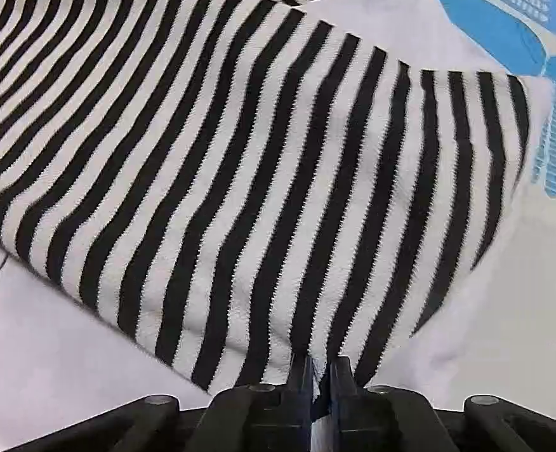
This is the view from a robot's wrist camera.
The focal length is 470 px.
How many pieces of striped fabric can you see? There is one piece of striped fabric.
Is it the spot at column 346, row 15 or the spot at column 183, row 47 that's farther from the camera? Between the spot at column 346, row 15 and the spot at column 183, row 47, the more distant from the lens is the spot at column 346, row 15.
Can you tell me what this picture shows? A black and white striped cloth lies over paler fabric on a light surface, with a black gripper at the bottom edge and a blue printed pattern at the upper right.
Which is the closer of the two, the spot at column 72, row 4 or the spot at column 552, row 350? From the camera's viewpoint, the closer of the spot at column 72, row 4 and the spot at column 552, row 350 is the spot at column 552, row 350.
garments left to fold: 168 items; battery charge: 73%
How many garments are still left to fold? 168 items
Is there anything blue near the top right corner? Yes, there is a blue printed area near the top right corner.
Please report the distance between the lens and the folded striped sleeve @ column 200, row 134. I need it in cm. The camera depth at the folded striped sleeve @ column 200, row 134 is 20.4 cm.
